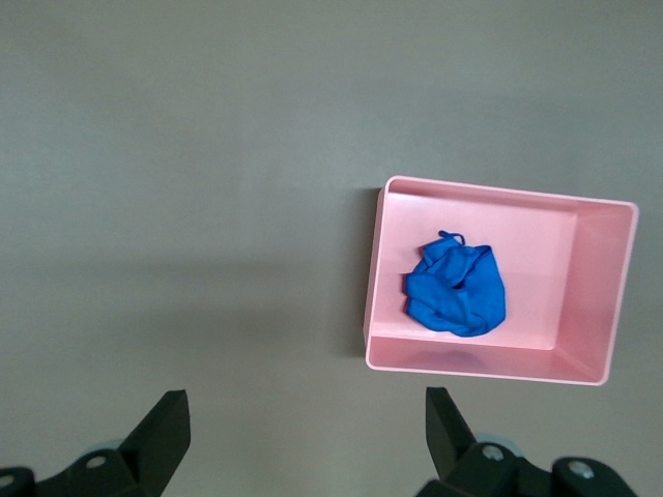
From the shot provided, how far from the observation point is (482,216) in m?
0.588

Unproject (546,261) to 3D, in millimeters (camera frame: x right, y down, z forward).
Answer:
(321, 17, 601)

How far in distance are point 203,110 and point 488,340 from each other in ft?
1.759

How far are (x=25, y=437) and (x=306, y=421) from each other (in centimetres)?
41.7

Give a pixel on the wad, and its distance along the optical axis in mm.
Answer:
(456, 291), 574 mm

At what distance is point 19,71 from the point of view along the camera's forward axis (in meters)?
0.533

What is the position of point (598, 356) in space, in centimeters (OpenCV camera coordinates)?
(35.6, 14.4, 53.5)

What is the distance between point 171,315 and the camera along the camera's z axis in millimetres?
582

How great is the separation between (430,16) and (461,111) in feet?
0.449

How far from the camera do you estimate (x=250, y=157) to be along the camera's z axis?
562mm

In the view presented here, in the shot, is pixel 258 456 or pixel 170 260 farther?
pixel 258 456

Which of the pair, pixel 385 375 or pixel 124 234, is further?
pixel 385 375

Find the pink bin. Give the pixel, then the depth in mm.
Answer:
(601, 300), 539 mm

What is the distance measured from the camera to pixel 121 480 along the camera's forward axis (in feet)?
0.310

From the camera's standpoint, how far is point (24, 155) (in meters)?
0.546

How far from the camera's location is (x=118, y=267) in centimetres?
57.0

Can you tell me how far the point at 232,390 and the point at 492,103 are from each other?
0.569m

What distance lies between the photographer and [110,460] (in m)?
0.105
